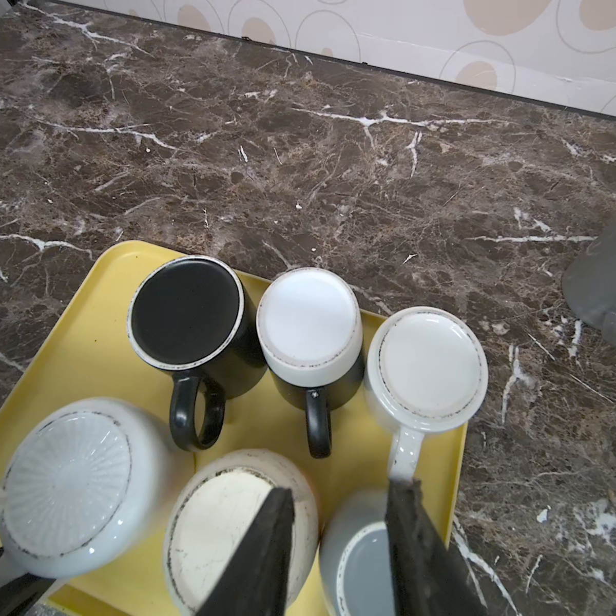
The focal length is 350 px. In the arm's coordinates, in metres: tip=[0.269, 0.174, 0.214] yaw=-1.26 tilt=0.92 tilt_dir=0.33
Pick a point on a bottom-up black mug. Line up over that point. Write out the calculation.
Bottom-up black mug: at (308, 319)
Spot straight below the gripper: (344, 489)
Gap right in the image ≈ -0.021 m
Gap up in the image ≈ 0.094 m
Image right, in the arm's axes = (cos(yaw), sin(yaw)) = (cos(-1.26), sin(-1.26)) = (0.306, -0.952)
Image up, in the arm's axes = (-sin(yaw), cos(yaw)) = (0.952, 0.306)
Move = gap right * image right + gap up * image up = -0.021 * (0.306, -0.952) + 0.094 * (0.952, 0.306) = (0.083, 0.049) m
New position = tip + move = (0.269, 0.174) + (0.083, 0.049) = (0.352, 0.223) m
Distance to move = sqrt(0.083^2 + 0.049^2) = 0.096 m
Lined up already (within 0.02 m)? 0.096 >= 0.02, so no
